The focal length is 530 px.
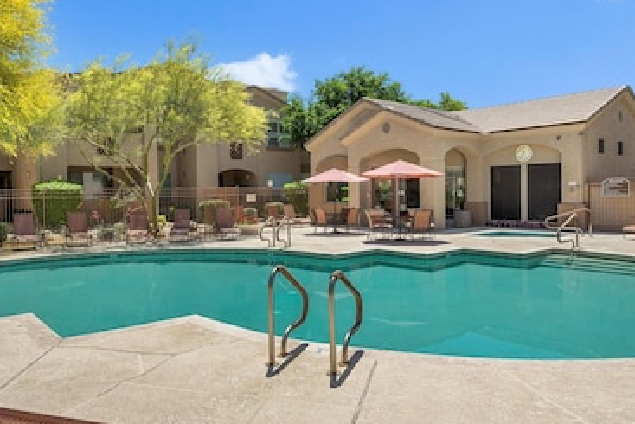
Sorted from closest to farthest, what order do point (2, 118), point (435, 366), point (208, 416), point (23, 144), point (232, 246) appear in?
point (208, 416), point (435, 366), point (2, 118), point (232, 246), point (23, 144)

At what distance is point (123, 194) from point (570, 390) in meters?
23.6

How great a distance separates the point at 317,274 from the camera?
1415 cm

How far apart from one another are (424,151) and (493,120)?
4.95 metres

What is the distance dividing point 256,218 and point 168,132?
8.28 metres

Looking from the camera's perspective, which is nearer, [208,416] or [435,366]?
[208,416]

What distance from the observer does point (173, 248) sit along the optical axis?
673 inches

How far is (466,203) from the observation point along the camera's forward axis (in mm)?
24734

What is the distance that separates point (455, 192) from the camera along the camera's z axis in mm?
25094

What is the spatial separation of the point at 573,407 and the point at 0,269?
14.8 metres

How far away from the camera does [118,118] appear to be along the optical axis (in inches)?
746

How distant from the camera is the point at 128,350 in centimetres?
603

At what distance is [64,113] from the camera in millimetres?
19153

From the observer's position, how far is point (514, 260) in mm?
14647

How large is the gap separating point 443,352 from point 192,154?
92.9ft

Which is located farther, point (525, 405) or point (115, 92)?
point (115, 92)

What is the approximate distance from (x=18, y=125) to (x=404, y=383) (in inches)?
595

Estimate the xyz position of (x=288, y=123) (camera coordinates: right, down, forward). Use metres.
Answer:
(-1.97, -5.79, 34.26)

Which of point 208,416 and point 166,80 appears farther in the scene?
point 166,80

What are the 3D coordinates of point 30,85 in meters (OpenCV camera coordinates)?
(-9.08, -3.99, 16.15)

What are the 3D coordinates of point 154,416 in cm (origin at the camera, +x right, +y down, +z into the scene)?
(-131, 164, 424)

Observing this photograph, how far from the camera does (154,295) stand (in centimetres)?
1150

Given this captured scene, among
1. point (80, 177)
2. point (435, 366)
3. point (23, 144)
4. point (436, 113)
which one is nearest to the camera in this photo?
point (435, 366)
